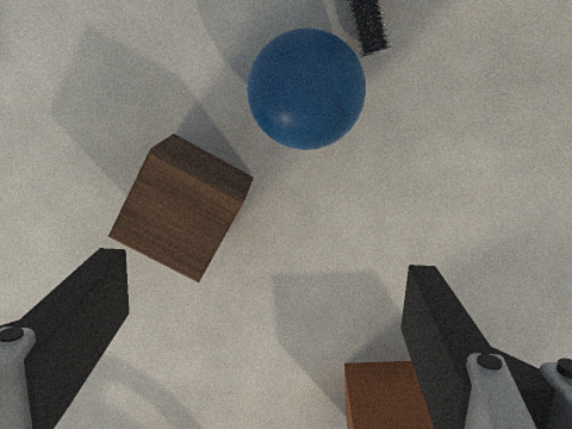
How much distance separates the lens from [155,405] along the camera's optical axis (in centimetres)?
23.9

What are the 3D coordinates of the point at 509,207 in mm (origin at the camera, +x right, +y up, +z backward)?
(88, 3, -206)

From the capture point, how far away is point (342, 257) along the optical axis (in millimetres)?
215

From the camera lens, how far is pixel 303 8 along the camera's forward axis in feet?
0.612

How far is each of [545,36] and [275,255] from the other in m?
0.129

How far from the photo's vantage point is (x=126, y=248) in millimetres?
216

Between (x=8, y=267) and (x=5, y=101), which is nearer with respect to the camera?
(x=5, y=101)

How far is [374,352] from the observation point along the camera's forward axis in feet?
0.746

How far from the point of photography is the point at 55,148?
204 millimetres

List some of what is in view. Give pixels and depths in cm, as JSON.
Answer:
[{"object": "block", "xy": [384, 397], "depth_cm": 20.5}, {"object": "ball", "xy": [306, 88], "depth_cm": 15.6}, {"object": "cube", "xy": [181, 206], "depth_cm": 17.4}]

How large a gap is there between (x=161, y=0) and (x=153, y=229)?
82 mm

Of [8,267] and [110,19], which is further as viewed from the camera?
[8,267]

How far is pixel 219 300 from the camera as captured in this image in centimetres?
22.2

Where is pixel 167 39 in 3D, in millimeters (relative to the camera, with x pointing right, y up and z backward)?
(-43, 63, -191)

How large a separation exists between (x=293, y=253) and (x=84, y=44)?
4.40 inches

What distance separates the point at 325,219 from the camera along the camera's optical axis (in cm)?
21.0
